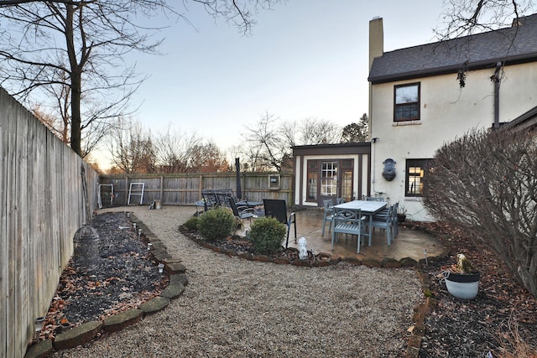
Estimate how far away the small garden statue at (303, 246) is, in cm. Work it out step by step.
Edge pixels: (301, 236), (303, 259)
Physical size ≈ 34.9 cm
Size in the image = √((303 - 301)² + (259 - 236)²) = 23 px
Focal length ≈ 270 px
Distance from the camera = focal length · physical size / size in the image = 270 · 34.9 / 23 = 409.7 cm
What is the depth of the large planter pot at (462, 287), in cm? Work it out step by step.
Edge pixels: (444, 281), (480, 281)
Physical size ≈ 36.5 cm
Size in the image = 480 - 444 = 36 px
Distance from the camera = focal length · physical size / size in the image = 270 · 36.5 / 36 = 273.8 cm
